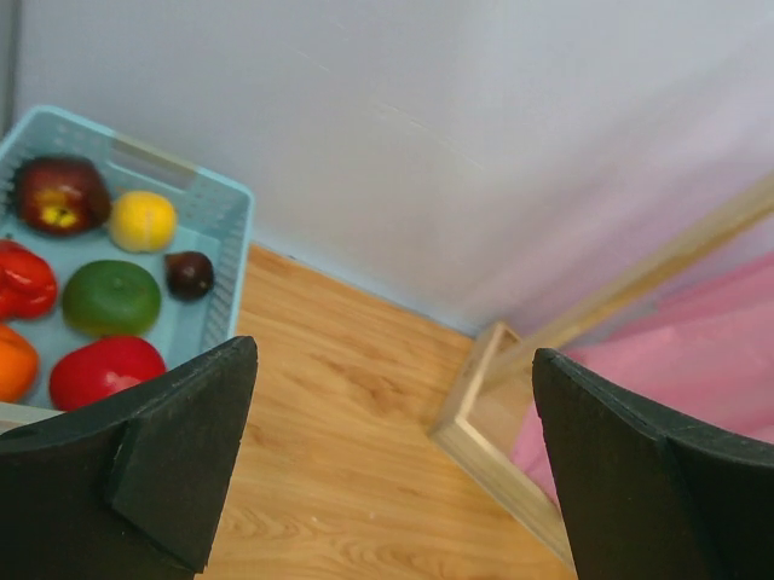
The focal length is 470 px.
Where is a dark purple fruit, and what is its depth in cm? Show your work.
Location: (189, 268)
Endpoints: (189, 251), (189, 300)
Span in the image = 300 - 251 = 49 px
Actual span: about 4.8 cm
Depth = focal length * actual span / span in the image = 470 * 4.8 / 49 = 46.0 cm
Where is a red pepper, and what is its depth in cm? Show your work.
Location: (28, 280)
Endpoints: (29, 251), (29, 318)
Span in the image = 318 - 251 = 67 px
Actual span: about 5.3 cm
Depth = focal length * actual span / span in the image = 470 * 5.3 / 67 = 37.2 cm
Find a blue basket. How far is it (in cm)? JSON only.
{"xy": [213, 204], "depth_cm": 52.2}
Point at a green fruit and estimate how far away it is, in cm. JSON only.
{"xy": [111, 296], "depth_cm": 39.0}
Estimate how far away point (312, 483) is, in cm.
46.3
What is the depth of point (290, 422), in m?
0.489
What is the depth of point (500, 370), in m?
0.618
